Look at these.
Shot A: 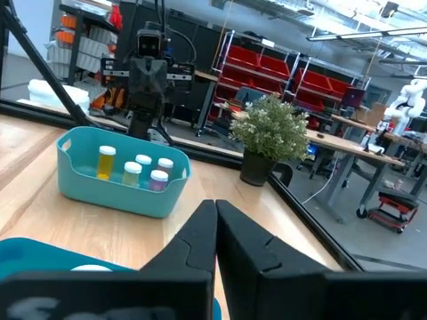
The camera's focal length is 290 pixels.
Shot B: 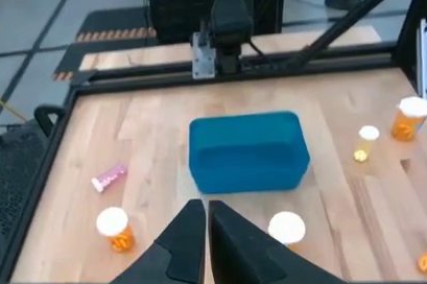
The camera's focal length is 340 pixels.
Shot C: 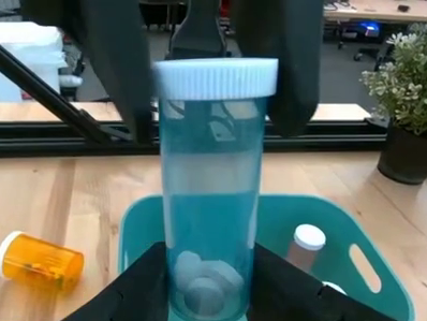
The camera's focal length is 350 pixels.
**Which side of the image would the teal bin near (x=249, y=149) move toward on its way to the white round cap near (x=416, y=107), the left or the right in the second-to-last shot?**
right

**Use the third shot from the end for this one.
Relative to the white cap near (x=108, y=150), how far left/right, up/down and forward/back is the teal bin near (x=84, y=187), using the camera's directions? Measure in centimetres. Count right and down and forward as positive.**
-1.6, 5.6, -6.8

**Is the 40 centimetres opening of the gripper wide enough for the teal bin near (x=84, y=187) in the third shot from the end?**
Yes.

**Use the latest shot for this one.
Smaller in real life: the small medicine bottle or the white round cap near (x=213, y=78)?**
white round cap

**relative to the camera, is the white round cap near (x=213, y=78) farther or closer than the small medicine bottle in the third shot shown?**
closer

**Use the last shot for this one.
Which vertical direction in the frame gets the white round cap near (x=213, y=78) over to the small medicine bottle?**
down

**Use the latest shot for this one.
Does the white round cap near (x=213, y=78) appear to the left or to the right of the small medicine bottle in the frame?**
right

